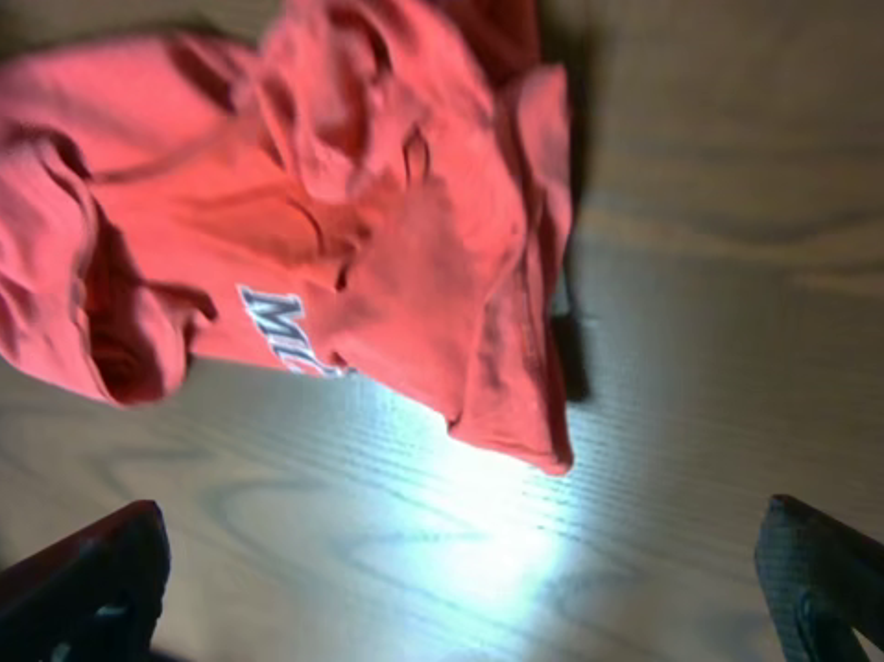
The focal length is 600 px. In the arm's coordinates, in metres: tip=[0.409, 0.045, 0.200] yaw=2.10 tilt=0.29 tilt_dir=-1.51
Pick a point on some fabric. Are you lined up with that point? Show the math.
Fabric: at (174, 194)
Going straight down, the gripper lands at: (575, 275)
Error right in the picture ~ -0.211 m
Error up in the picture ~ 0.035 m
Picture right, in the arm's axes = (cos(yaw), sin(yaw)) = (cos(2.10), sin(2.10)) = (-0.505, 0.863)
Picture up, in the arm's axes = (-sin(yaw), cos(yaw)) = (-0.863, -0.505)
Move = error right * picture right + error up * picture up = -0.211 * (-0.505, 0.863) + 0.035 * (-0.863, -0.505) = (0.076, -0.200) m
Goal = tip + move = (0.409, 0.045) + (0.076, -0.200) = (0.485, -0.155) m
Length of the move = sqrt(0.076**2 + (-0.200)**2) = 0.214 m
Lined up (within 0.02 m)? 0.214 >= 0.02, so no
